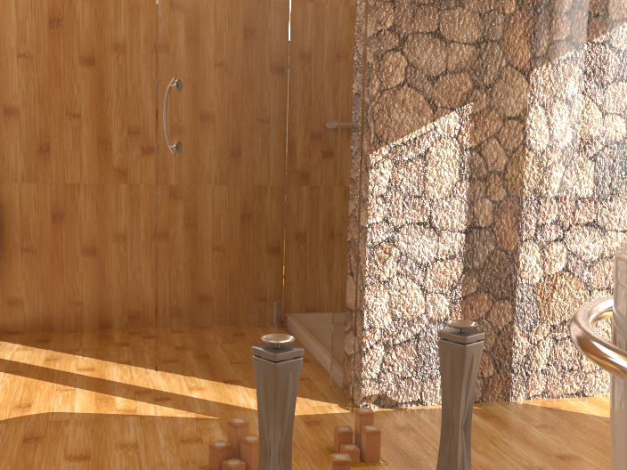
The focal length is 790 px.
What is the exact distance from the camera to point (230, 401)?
8.60 ft

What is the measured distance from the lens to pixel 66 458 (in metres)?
2.12

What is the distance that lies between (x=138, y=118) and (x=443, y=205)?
1.57 m

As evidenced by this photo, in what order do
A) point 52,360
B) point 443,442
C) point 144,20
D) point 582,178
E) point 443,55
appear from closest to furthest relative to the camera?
point 443,442 → point 443,55 → point 582,178 → point 52,360 → point 144,20

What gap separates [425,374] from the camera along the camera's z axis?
2.60 metres

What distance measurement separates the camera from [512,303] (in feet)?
8.68

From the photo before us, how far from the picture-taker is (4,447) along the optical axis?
218 centimetres

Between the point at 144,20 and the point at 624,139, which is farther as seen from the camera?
the point at 144,20

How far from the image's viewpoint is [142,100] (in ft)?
11.4

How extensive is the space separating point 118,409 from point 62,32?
172cm

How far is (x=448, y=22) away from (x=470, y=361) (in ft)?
3.89

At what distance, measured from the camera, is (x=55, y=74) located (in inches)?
133

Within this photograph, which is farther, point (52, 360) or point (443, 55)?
point (52, 360)

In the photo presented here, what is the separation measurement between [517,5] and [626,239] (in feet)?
2.88

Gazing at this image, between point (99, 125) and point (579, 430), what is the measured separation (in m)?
2.29

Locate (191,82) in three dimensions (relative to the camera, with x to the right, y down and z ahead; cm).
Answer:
(-45, -56, 290)

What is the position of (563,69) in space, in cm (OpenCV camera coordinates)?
(81, -54, 259)

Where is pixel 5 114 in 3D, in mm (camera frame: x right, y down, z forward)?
(-1312, -514, 3338)

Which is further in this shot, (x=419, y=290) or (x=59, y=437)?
(x=419, y=290)

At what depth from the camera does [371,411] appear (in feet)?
7.27

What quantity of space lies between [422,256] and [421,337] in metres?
0.27

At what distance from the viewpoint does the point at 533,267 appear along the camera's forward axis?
2649 mm

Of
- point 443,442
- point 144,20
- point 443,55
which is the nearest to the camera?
point 443,442
